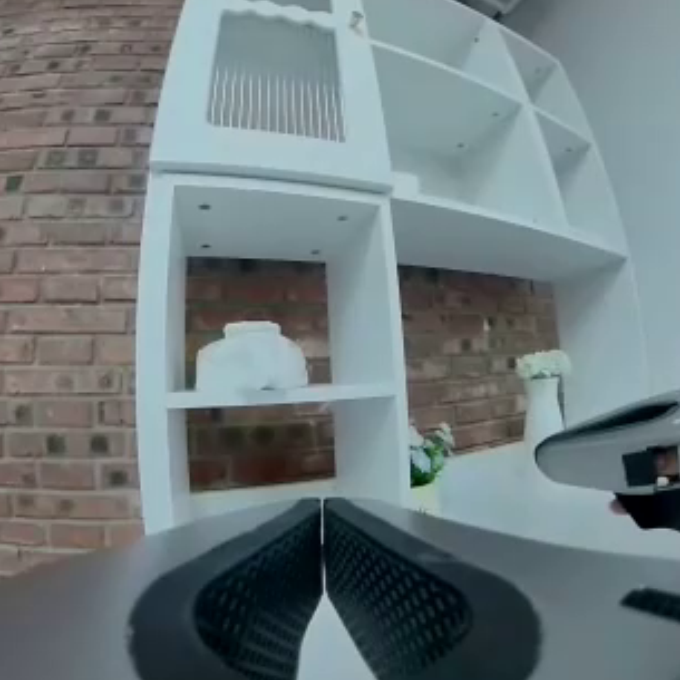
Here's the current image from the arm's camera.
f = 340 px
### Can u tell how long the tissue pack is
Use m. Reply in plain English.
It comes to about 0.115 metres.

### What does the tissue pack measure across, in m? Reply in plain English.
About 0.068 metres.

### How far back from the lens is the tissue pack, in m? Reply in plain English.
0.328 metres.

